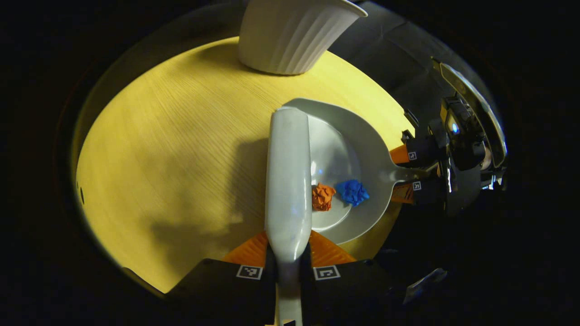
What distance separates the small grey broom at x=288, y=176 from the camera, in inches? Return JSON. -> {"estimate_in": 4.5}
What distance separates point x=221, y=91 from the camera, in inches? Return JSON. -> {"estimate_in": 7.8}
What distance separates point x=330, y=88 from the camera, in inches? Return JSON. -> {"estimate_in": 11.2}
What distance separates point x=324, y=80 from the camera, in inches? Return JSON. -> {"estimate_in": 11.3}
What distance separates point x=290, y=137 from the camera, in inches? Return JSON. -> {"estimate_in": 4.9}
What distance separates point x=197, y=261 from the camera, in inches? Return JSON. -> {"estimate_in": 5.0}
